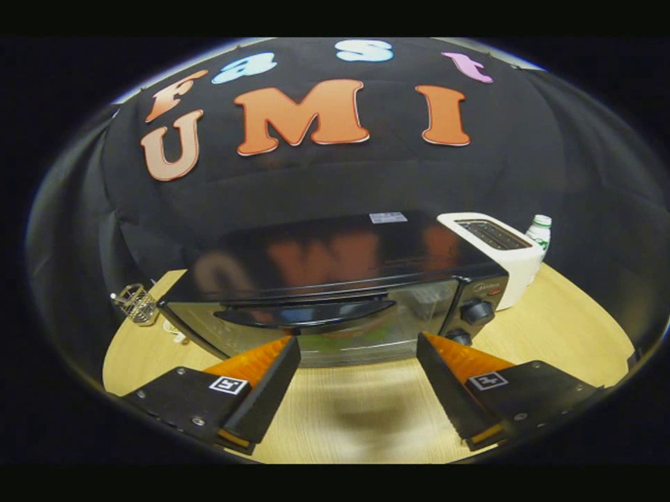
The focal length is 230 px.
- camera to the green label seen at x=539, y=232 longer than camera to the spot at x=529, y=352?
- Yep
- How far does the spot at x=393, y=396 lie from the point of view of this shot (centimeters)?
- Roughly 23.5 cm
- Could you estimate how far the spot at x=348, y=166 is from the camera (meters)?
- Roughly 0.562 m
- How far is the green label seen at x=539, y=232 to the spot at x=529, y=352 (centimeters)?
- Roughly 26.5 cm
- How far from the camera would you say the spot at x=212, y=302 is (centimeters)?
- Roughly 19.7 cm
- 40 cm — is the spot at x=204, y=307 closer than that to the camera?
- Yep
